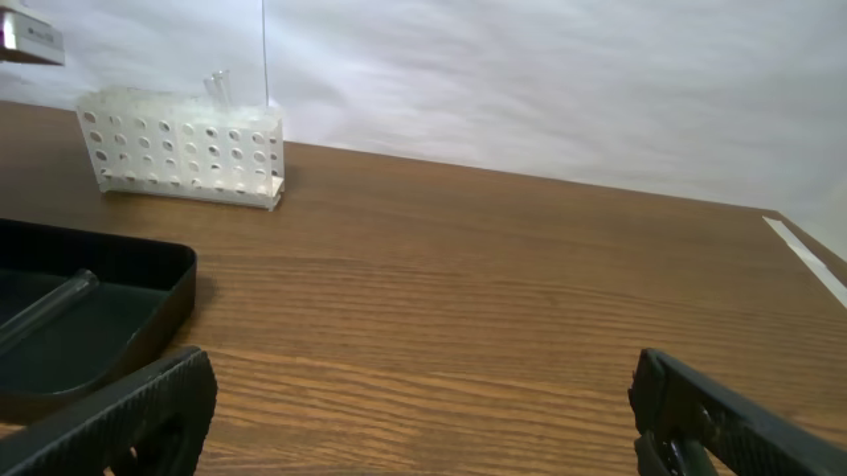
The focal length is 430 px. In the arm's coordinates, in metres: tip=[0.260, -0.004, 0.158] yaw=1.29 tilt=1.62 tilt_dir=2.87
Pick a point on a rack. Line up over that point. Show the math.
Rack: pixel (184, 150)
Spot straight below the gripper: below the picture
Gap right in the picture ≈ -0.247 m
Gap up in the picture ≈ 0.326 m
Picture right, in the arm's axes = (cos(yaw), sin(yaw)) = (cos(1.29), sin(1.29)) = (0.277, 0.961)
Picture up, in the arm's axes = (-sin(yaw), cos(yaw)) = (-0.961, 0.277)
Move = gap right × picture right + gap up × picture up = -0.247 × (0.277, 0.961) + 0.326 × (-0.961, 0.277) = (-0.382, -0.147) m
Goal = tip + move = (0.260, -0.004) + (-0.382, -0.147) = (-0.122, -0.151) m
Length of the move = √((-0.382)² + (-0.147)²) = 0.409 m
Already lined up (within 0.02 m)? 0.409 ≥ 0.02, so no
